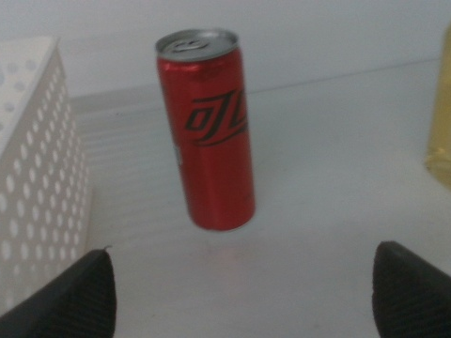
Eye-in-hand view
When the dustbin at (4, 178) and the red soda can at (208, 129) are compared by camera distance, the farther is the red soda can.
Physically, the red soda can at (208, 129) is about 14.8 cm in length.
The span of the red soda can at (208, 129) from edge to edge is 5.2 cm.
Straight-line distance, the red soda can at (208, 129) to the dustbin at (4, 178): 12.3 cm.
